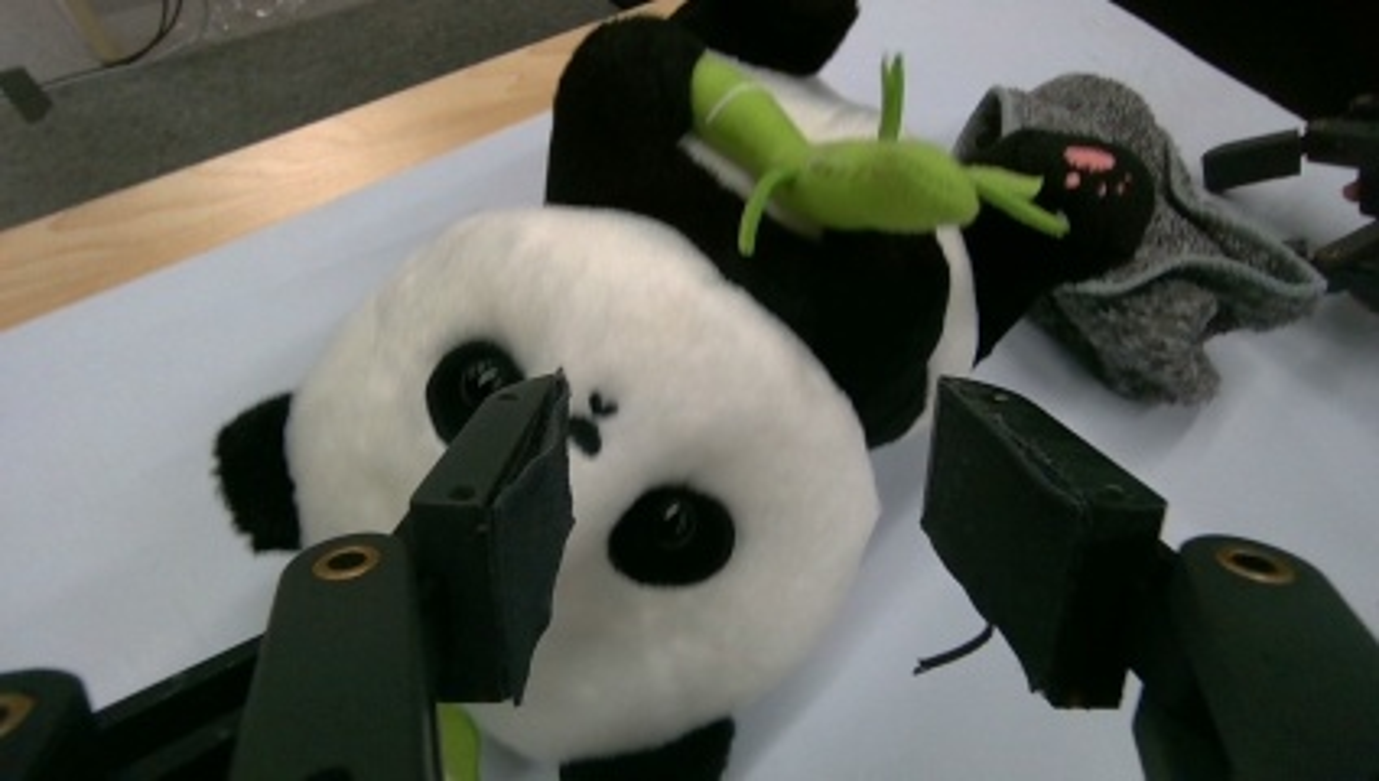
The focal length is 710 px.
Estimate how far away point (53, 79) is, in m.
1.198
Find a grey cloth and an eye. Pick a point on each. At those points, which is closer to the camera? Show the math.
Grey cloth: at (1214, 281), depth ≈ 25.9 cm
Eye: at (671, 538), depth ≈ 15.8 cm
Compare the depths: 15.8 < 25.9
Closer: eye
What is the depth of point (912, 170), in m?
0.145
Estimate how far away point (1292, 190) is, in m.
0.394
